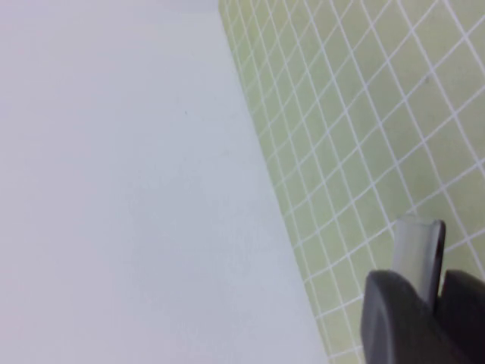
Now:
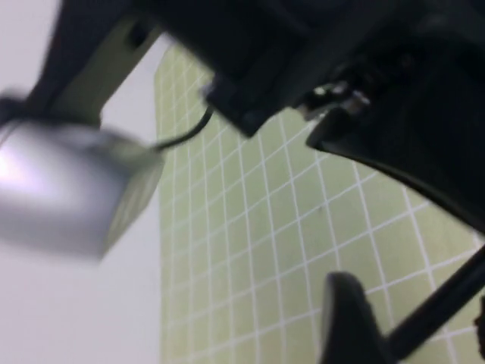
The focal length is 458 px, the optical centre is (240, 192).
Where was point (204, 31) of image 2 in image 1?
moved
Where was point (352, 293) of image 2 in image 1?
on the gripper
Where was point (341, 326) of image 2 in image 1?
on the gripper
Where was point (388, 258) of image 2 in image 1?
out of view
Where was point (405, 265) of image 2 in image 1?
out of view
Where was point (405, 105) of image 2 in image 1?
moved
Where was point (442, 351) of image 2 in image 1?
out of view
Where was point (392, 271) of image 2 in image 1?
out of view
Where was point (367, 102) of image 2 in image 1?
moved
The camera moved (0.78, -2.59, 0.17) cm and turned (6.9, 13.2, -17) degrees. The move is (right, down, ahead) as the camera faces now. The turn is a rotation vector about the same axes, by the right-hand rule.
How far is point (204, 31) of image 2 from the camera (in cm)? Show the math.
In image 1: it moved, so can't triangulate
Depth by eye ≈ 12.2 cm
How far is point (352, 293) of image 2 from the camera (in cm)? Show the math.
In image 1: it moves with the camera, so can't triangulate
Depth by eye ≈ 9.8 cm
